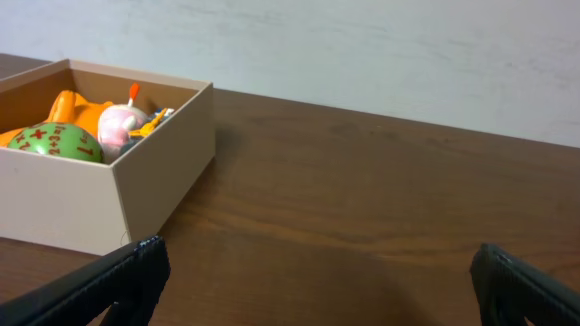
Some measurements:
the green ball at x=61, y=139 left or right of hand = left
L/R of the orange soft toy at x=74, y=111 w.r.t. gripper = left
